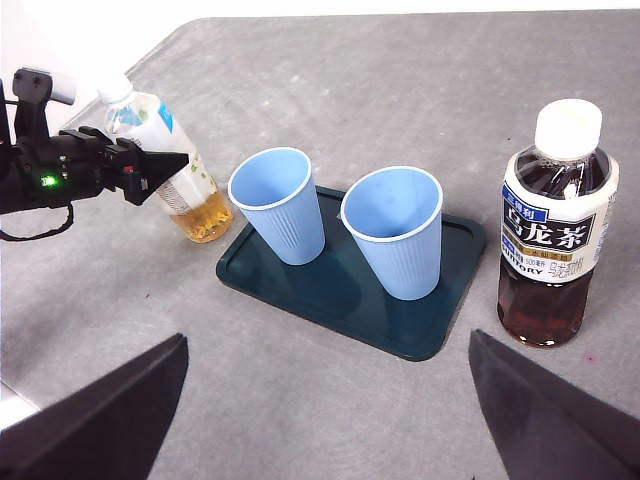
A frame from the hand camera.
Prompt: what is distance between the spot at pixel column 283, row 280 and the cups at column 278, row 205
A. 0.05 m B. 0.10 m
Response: B

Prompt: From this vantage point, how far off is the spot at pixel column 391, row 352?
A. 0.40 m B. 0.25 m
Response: A

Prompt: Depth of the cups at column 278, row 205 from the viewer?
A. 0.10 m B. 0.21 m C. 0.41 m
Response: C

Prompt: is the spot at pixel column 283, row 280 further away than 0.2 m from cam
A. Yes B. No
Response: A

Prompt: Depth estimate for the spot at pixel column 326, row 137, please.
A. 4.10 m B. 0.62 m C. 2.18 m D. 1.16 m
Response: B

